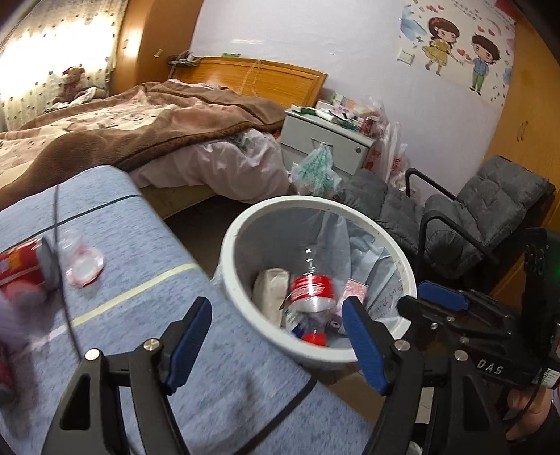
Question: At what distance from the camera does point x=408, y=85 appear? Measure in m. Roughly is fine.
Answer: Close to 0.92 meters.

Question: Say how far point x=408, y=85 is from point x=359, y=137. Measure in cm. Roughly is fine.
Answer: 62 centimeters or so.

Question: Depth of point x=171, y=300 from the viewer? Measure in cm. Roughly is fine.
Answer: Roughly 17 centimeters from the viewpoint.

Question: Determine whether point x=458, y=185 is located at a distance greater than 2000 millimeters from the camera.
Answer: no

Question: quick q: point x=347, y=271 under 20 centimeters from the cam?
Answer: no

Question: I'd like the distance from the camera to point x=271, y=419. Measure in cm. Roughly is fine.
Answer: Approximately 11 centimeters.

